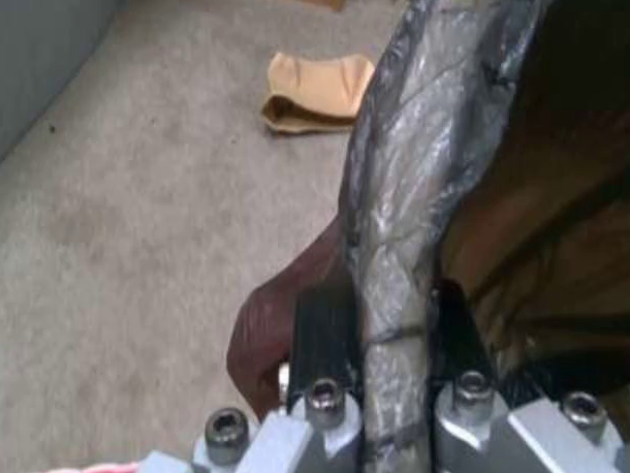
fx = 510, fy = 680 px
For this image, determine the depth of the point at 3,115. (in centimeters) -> 64.5 cm
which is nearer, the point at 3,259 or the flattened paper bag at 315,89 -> the point at 3,259
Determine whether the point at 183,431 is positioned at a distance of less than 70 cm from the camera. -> yes
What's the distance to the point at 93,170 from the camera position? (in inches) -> 26.4 in
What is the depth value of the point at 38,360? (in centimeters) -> 49.1 cm
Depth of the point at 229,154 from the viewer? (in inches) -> 28.5 in
